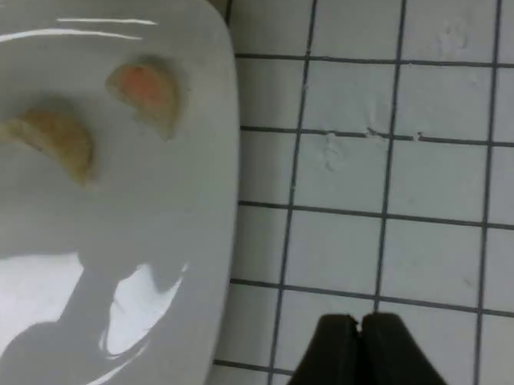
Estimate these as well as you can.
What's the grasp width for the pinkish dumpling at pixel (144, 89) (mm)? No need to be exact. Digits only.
36
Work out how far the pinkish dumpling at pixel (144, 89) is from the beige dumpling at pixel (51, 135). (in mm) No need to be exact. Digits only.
53
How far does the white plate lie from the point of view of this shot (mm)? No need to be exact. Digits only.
344
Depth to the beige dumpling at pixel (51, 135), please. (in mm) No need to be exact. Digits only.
350
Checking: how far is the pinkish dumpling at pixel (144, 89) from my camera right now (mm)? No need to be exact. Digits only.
346
